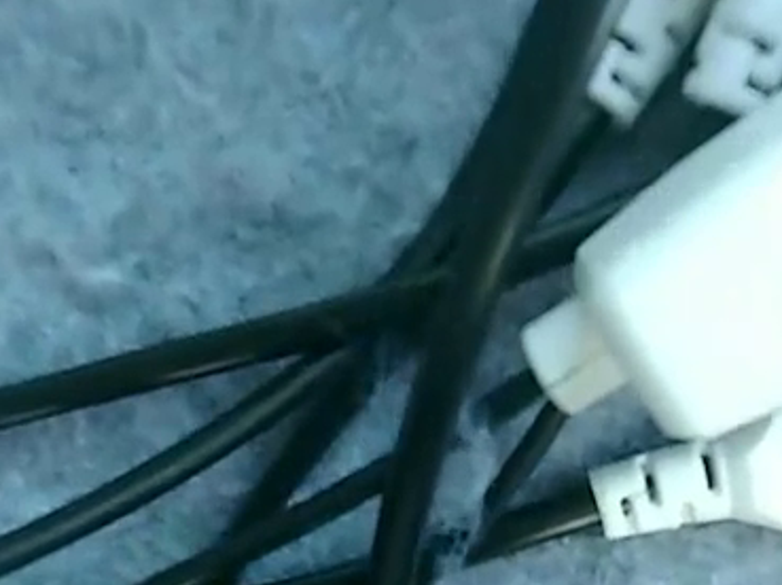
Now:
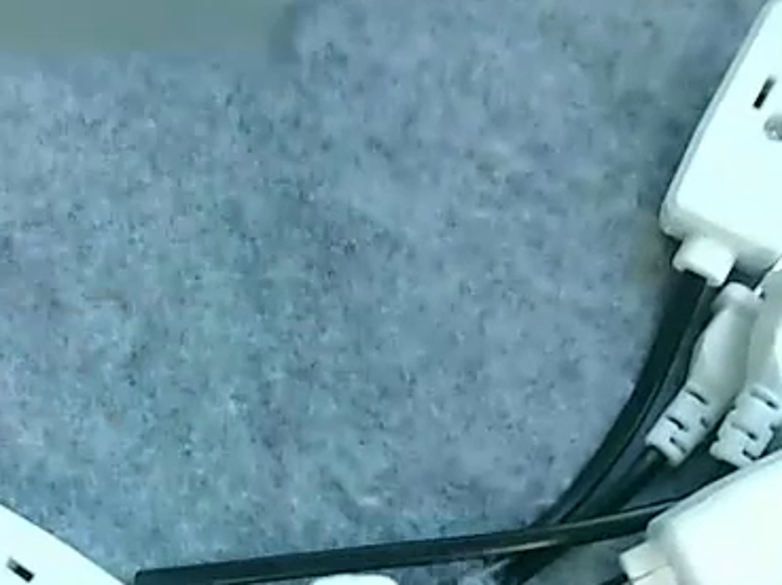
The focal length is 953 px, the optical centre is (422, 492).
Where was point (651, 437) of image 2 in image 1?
[579, 79]
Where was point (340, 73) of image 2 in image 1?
out of view
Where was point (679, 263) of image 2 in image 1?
out of view
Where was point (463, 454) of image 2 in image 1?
[252, 163]
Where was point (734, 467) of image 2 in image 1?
[731, 117]
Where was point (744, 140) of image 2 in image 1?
out of view
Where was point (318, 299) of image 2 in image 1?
out of view
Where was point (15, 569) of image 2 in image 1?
out of view
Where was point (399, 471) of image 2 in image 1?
[147, 213]
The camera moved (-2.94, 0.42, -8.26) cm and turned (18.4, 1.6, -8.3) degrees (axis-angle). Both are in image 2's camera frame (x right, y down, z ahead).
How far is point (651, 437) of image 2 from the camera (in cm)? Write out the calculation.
Match in image 1: (579, 79)
Lens distortion: small
Without the rotation = (579, 79) rotated by (-18.4, -1.6, 8.3) degrees = (573, 430)
Shift in x = 573 − 651 = -78 px
Pixels from centre = 573 − 422 = 151 px
Depth = (focal length × move right − pixels from centre × move ahead) ÷ shift = (953 × (-2.94) − 151 × (-8.26)) ÷ (-78) = (-2801.82 − (-1247.26)) ÷ (-78) = -1554.56 ÷ (-78) = 19.9 cm
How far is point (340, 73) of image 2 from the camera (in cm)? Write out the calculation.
Match in image 1: out of view, so can't triangulate
Depth by eye ≈ 21.6 cm
